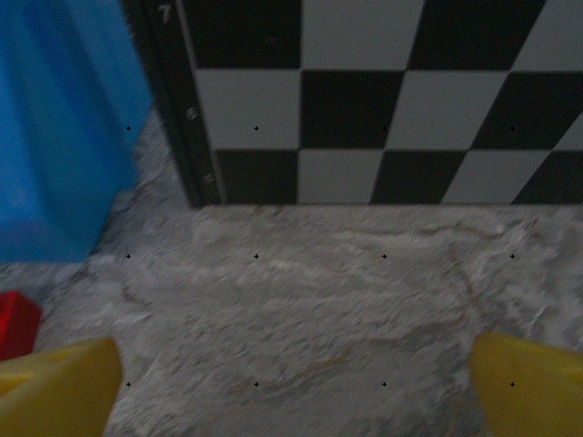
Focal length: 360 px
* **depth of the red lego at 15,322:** 14 cm
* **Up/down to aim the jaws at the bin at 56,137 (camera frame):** Up
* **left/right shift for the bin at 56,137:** Left: 9 cm
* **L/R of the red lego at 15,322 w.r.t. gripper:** Left
